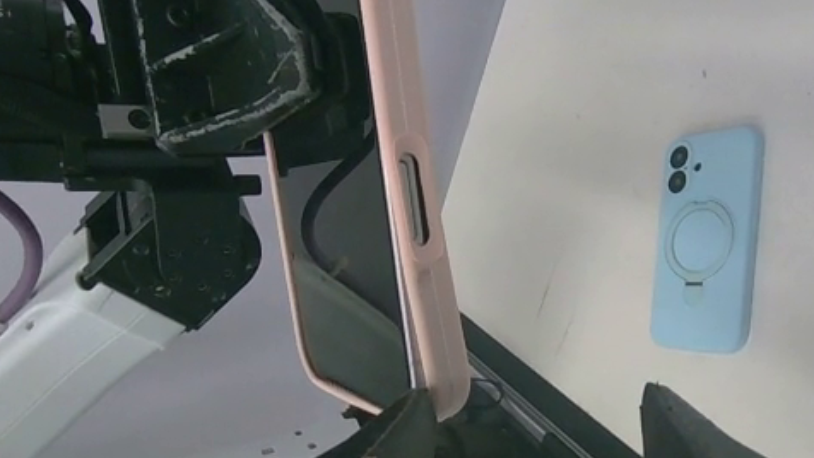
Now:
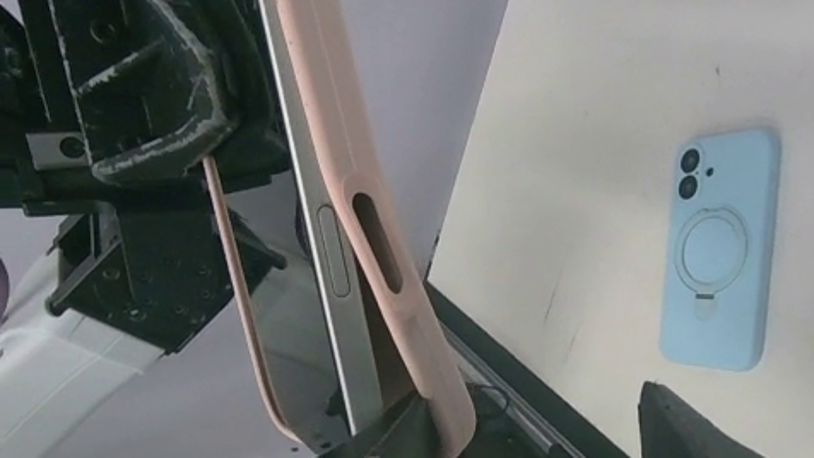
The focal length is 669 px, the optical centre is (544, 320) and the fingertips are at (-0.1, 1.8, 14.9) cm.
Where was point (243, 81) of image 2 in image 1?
[326, 58]
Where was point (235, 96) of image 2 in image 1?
[319, 70]
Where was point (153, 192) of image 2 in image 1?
[192, 170]
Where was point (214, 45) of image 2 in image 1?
[302, 26]
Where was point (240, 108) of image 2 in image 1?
[322, 81]
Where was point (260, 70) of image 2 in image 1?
[339, 51]
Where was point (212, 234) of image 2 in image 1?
[238, 215]
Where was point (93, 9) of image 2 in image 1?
out of view
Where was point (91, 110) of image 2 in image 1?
[163, 85]
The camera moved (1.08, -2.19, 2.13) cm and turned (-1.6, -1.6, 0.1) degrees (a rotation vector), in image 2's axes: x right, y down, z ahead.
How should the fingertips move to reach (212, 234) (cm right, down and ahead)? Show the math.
Match in image 1: (238, 215)
Lens distortion: small
Corrected for the turn = (238, 215) rotated by (1.6, 1.6, -0.1) degrees = (259, 198)
Parallax in x = 259 - 212 = 47 px
Pixels from centre = 259 - 544 = -285 px
Depth = (focal length * move right - pixels from centre * move ahead) / parallax = (669 * 1.08 - (-285) * 2.13) / 47 = (722.52 - (-607.05)) / 47 = 1329.57 / 47 = 28.3 cm
Right of the camera = (x - centre x) * depth / focal length = (212 - 544) * 28.3 / 669 = -14.0 cm
Down from the camera = (y - centre y) * depth / focal length = (234 - 320) * 28.3 / 669 = -3.6 cm
From the fingertips = (right, down, depth) - fingertips = (-14.0, -3.6, 28.3) - (-0.1, 1.8, 14.9) = (-13.9, -5.4, 13.4) cm
If I closed now, would that point be between the fingertips? no
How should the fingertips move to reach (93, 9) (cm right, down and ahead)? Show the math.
Match in image 1: out of view, so can't triangulate
Depth by eye ~ 17.8 cm
Right of the camera ~ -12.2 cm
Down from the camera ~ -8.4 cm
From the fingertips = (right, down, depth) - fingertips = (-12.2, -8.4, 17.8) - (-0.1, 1.8, 14.9) = (-12.1, -10.2, 2.9) cm
If I closed now, would that point be between the fingertips? no
